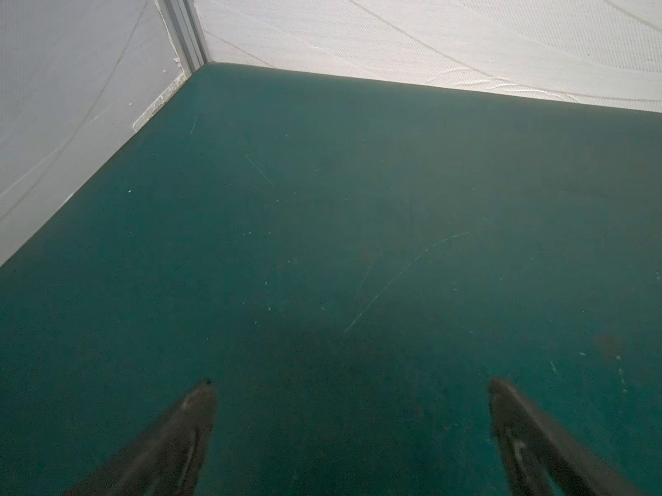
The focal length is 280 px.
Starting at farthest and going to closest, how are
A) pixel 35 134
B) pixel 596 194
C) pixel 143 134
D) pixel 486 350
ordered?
pixel 143 134
pixel 35 134
pixel 596 194
pixel 486 350

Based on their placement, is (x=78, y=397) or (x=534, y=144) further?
(x=534, y=144)

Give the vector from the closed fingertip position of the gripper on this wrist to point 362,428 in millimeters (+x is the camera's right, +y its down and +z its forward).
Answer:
(9, 37, 48)

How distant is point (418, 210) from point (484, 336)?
0.101m

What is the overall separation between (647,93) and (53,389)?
0.590 meters

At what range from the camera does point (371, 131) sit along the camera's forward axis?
290mm

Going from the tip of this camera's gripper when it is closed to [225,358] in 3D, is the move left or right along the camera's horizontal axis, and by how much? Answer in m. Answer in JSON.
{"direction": "left", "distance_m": 0.066}

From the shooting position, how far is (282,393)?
15.4 cm

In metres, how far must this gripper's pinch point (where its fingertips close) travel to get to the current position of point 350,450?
0.062

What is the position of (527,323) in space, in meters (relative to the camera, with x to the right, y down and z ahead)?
(0.125, 0.045, 0.167)

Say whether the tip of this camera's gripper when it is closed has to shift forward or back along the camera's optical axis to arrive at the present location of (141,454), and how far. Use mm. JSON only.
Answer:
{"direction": "back", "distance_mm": 25}

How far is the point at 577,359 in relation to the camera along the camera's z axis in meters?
0.153

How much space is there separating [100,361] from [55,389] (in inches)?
0.84

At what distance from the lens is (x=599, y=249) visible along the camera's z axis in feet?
0.638

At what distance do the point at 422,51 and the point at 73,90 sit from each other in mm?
364

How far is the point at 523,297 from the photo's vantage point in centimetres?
17.6

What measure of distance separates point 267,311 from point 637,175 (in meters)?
0.350

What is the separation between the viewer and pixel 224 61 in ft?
1.264

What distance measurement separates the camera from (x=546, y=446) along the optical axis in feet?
0.221

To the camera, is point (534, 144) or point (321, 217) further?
point (534, 144)

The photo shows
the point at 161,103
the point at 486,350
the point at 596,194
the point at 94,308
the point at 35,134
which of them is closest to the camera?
the point at 486,350

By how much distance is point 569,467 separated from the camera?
0.060m

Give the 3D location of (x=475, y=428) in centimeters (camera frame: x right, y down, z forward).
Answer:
(7.4, 8.7, 13.9)

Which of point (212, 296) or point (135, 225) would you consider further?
point (135, 225)

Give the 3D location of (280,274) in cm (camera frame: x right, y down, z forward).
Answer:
(-3.4, 1.7, 19.5)

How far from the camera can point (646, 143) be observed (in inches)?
10.50

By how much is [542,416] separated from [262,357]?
13.4cm
